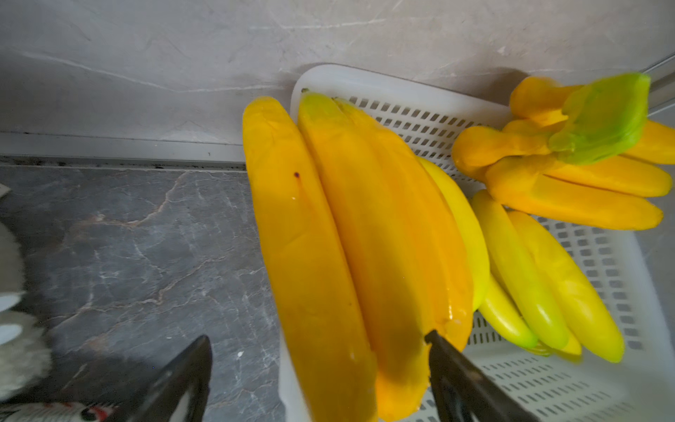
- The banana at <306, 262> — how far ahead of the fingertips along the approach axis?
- 1.1 cm
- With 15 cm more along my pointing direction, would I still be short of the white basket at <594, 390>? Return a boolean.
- false
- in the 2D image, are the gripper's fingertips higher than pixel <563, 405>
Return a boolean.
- true
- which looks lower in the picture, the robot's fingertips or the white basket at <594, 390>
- the white basket at <594, 390>
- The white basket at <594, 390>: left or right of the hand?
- right
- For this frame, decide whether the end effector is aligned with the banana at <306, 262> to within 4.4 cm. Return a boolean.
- true
